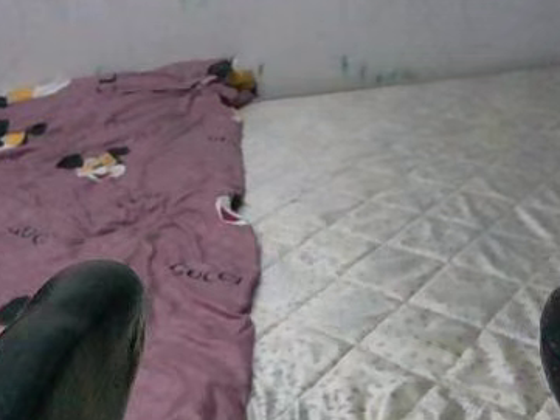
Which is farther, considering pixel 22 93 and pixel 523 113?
pixel 22 93

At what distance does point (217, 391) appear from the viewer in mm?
572

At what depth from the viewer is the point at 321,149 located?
1110 mm

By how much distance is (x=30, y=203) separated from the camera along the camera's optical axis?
0.99 m

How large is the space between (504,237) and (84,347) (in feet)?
2.58

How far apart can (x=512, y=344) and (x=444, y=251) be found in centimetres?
18.6

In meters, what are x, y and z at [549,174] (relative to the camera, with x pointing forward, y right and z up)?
(0.937, 0.401, 0.053)

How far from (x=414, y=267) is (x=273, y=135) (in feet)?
1.66

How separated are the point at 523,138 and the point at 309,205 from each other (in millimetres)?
400

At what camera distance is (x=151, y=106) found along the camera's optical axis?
1271mm

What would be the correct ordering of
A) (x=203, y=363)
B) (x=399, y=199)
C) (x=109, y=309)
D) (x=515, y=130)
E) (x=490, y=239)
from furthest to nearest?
(x=515, y=130) > (x=399, y=199) > (x=490, y=239) > (x=203, y=363) > (x=109, y=309)

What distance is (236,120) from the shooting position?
1252mm

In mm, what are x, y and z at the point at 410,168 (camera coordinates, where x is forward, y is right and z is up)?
(1007, 206, 65)

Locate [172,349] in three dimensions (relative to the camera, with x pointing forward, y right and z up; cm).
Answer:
(64.9, -10.9, -14.3)

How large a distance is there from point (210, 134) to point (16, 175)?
334 mm

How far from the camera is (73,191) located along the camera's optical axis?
101.0 cm

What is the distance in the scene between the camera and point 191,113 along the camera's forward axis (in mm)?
1249

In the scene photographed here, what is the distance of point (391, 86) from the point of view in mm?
1399

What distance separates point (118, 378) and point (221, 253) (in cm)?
73.0

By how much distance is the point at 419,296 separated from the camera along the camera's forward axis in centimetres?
71.1

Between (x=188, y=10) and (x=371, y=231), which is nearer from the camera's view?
(x=371, y=231)

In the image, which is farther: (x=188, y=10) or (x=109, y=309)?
(x=188, y=10)

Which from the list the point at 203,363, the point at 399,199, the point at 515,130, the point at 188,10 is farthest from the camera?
the point at 188,10
